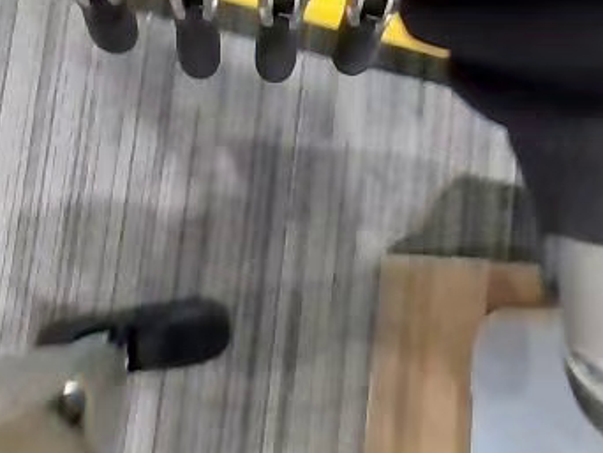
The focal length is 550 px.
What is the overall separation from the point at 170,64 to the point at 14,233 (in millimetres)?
237

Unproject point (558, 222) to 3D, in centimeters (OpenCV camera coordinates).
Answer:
(3.8, -0.1, 8.6)

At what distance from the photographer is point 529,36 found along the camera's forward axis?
0.063m

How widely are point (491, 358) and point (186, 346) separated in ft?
1.002

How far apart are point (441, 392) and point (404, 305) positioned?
105 millimetres

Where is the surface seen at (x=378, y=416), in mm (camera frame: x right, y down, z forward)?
(85, 214, 637)

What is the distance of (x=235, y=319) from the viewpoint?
0.599 meters

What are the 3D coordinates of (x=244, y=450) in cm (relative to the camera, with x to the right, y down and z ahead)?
(-6.3, 24.0, 60.0)

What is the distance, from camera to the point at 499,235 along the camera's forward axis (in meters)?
0.679

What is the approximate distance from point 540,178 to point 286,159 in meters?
0.539

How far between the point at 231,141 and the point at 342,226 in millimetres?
158

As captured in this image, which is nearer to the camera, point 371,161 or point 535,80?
point 535,80

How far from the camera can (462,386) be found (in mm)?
641

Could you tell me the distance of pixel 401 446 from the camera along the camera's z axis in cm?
64.1

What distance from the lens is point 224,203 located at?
0.595 meters

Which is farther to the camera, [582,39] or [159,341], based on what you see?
[159,341]

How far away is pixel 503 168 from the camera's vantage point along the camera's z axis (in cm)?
68.9

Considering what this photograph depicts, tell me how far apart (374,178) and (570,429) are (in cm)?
31.4

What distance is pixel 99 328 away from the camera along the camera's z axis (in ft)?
1.830

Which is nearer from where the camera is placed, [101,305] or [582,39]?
[582,39]

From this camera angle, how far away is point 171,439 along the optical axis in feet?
1.897
